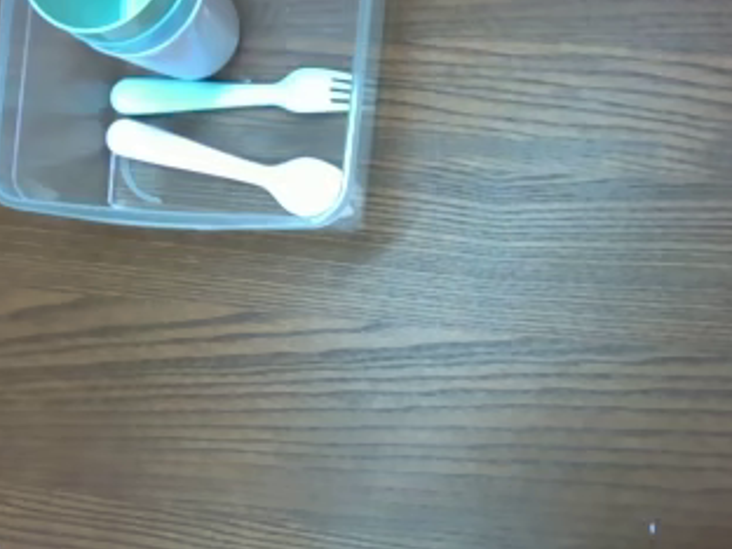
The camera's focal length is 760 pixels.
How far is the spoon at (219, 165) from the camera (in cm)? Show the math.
Actual size: about 14.6 cm
Edges: (106, 137), (341, 196)
Size in pixels = sqrt((341 - 106)^2 + (196 - 137)^2) = 242 px
Distance from the camera = focal length * actual size / size in pixels = 760 * 14.6 / 242 = 45.9 cm
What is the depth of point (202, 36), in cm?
39.4
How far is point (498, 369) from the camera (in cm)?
41.7
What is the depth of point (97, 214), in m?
0.367
